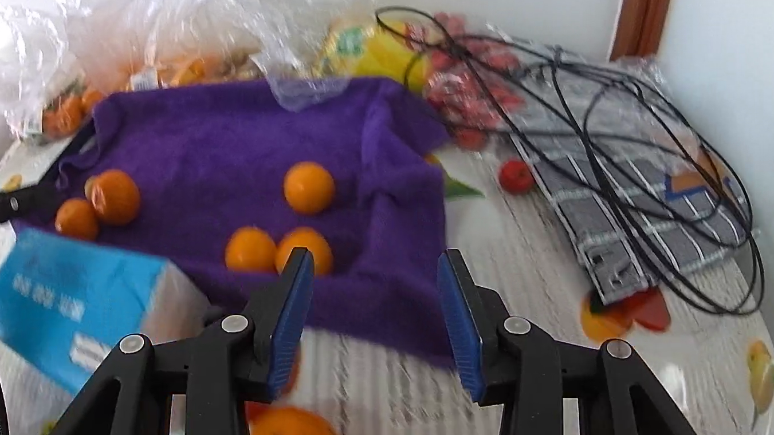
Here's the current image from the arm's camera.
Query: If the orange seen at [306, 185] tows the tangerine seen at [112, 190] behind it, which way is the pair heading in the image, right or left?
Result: Right.
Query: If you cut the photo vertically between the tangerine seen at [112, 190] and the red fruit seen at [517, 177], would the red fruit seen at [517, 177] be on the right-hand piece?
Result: Yes.
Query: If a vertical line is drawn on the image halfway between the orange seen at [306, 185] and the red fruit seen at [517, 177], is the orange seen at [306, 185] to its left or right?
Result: Left.
